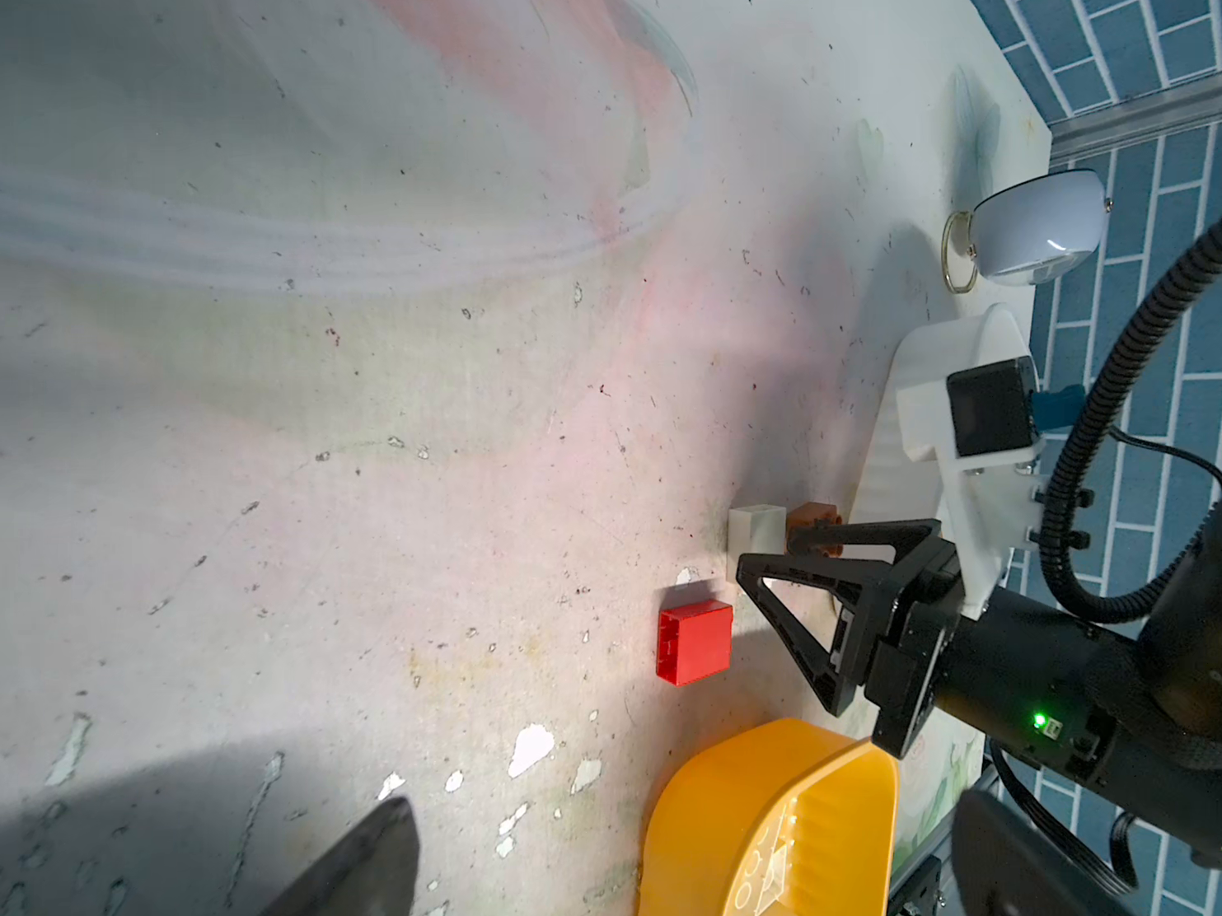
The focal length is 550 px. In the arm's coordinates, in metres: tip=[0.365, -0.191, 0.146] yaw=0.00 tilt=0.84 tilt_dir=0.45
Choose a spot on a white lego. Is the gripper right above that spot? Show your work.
White lego: at (756, 529)
Spot straight below the gripper: (394, 618)
Offset right in the image: about 0.174 m
Offset up in the image: about 0.006 m
Image right, in the arm's axes = (cos(yaw), sin(yaw)) = (cos(0.00), sin(0.00)) = (1.000, 0.000)
Image up, in the arm's axes = (-sin(yaw), cos(yaw)) = (0.000, 1.000)
Move = offset right * image right + offset up * image up = 0.174 * (1.000, 0.000) + 0.006 * (0.000, 1.000) = (0.174, 0.006) m
New position = tip + move = (0.365, -0.191) + (0.174, 0.006) = (0.539, -0.185) m
Length of the move = sqrt(0.174^2 + 0.006^2) = 0.174 m
Lined up (within 0.02 m)? 0.174 >= 0.02, so no
